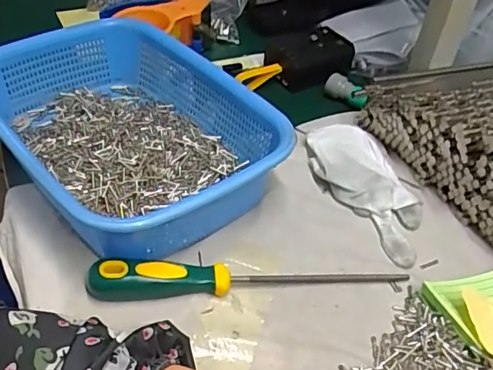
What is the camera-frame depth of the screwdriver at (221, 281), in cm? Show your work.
Edge pixels: (86, 281), (406, 281)
True span across the view ≈ 24.5 cm
Span in the image = 406 - 86 = 320 px
Focal length ≈ 510 px
Depth = focal length × true span / span in the image = 510 × 24.5 / 320 = 39.0 cm
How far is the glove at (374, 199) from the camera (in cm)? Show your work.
Edge pixels: (306, 134), (416, 255)
True span across the view ≈ 15.2 cm
Span in the image = √((416 - 306)² + (255 - 134)²) = 164 px
Depth = focal length × true span / span in the image = 510 × 15.2 / 164 = 47.3 cm
